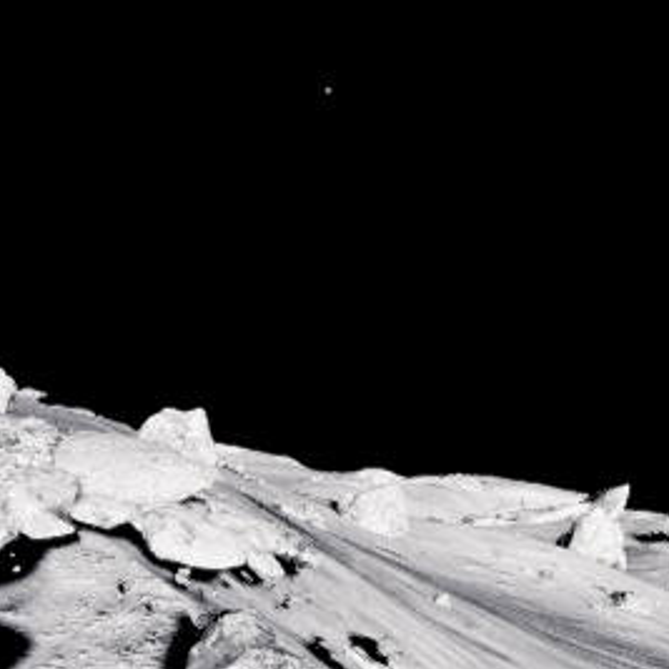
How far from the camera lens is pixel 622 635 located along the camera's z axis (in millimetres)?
34013

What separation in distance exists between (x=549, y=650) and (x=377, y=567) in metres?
4.98

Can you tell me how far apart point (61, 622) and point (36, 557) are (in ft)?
3.04

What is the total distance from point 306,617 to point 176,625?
3.81 m

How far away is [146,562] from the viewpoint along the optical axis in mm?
6860

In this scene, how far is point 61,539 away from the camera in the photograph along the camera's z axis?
657cm

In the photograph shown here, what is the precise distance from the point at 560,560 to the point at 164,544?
132ft

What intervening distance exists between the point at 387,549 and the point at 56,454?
29507 mm

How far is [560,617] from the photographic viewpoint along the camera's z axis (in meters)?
33.7

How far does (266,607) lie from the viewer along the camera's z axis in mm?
8738

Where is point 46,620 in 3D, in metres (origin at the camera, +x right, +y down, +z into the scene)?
(-2.08, 2.06, 5.49)

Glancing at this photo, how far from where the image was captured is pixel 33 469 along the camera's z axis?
639 centimetres

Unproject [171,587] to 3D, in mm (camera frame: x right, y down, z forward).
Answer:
(-1339, 2045, 6283)

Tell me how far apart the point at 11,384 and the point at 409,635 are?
20.9 ft

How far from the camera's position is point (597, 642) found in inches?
1161

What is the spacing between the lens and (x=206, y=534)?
261 inches

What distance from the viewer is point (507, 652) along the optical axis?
53.7 ft

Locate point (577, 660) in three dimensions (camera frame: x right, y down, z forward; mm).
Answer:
(5683, 7956, 20326)
